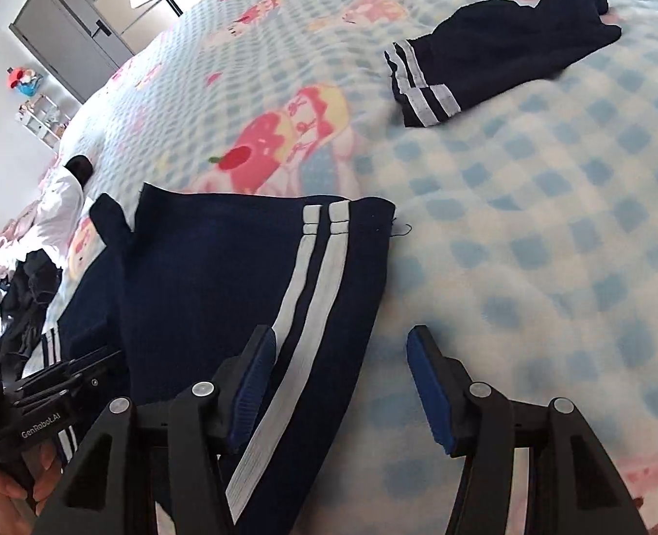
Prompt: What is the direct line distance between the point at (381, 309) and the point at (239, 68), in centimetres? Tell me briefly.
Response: As the crow flies, the point at (381, 309) to the point at (239, 68) is 40.8 cm.

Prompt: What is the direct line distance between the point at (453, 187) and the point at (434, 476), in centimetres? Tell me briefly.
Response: As the crow flies, the point at (453, 187) to the point at (434, 476) is 13.3 cm.

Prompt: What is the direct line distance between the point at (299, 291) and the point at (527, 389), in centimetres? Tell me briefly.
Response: As the crow flies, the point at (299, 291) to the point at (527, 389) is 10.5 cm.

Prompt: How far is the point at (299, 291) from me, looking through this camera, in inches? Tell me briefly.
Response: The point at (299, 291) appears at a camera distance of 5.3 in.

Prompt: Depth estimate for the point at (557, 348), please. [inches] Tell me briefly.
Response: The point at (557, 348) lies at roughly 3.4 in from the camera.

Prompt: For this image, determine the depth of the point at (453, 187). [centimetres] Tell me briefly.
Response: In camera coordinates, the point at (453, 187) has a depth of 14.1 cm.

